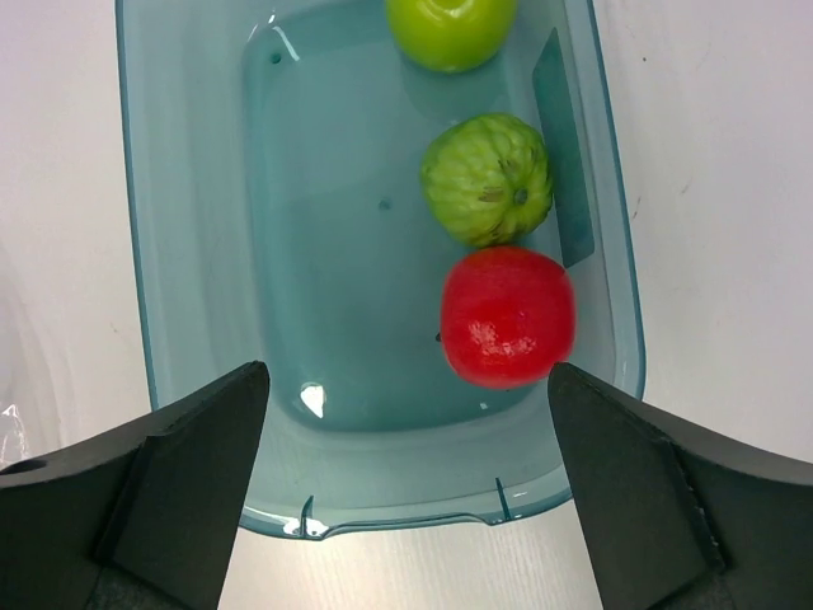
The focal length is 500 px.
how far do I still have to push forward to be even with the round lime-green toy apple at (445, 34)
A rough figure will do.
23 centimetres.

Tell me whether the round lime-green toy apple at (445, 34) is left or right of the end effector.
Right.

